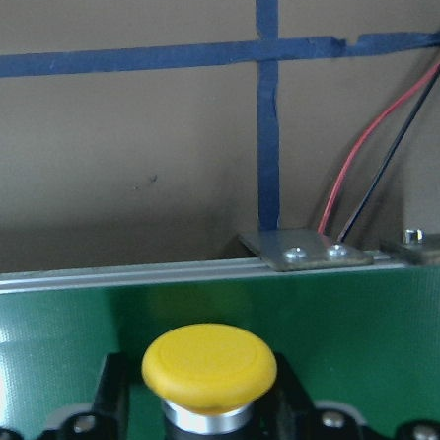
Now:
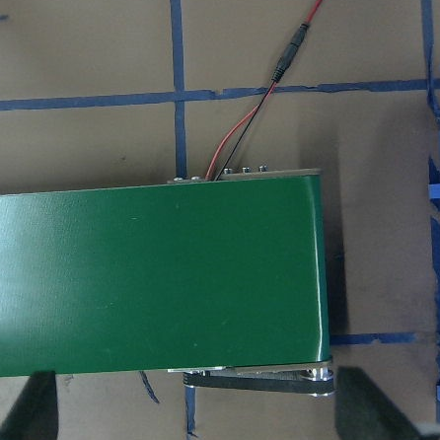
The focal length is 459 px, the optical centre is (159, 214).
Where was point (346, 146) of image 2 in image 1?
out of view
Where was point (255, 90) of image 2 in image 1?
[425, 37]
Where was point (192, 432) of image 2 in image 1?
out of view
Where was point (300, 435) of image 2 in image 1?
out of view
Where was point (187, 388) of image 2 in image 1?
out of view
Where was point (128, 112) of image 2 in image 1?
[162, 85]
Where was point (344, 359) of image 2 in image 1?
out of view
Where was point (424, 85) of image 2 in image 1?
out of view
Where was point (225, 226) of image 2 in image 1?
[413, 368]
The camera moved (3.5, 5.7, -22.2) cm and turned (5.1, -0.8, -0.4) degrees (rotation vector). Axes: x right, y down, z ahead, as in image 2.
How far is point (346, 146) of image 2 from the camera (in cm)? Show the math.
Same point in image 1: out of view, so can't triangulate
Estimated depth ≈ 43.4 cm
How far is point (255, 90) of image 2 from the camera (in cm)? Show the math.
Same point in image 1: (425, 37)
Lens distortion: small
Without the rotation = (425, 37) rotated by (-5.1, 0.8, 0.4) degrees = (427, 83)
Parallax in x = 427 − 255 = 172 px
Pixels from centre = 427 − 159 = 268 px
Depth = (focal length × move right − pixels from centre × move ahead) / parallax = (459 × 3.5 − 268 × (-22.2)) / 172 = (1606.5 − (-5949.6)) / 172 = 7556.1 / 172 = 43.9 cm
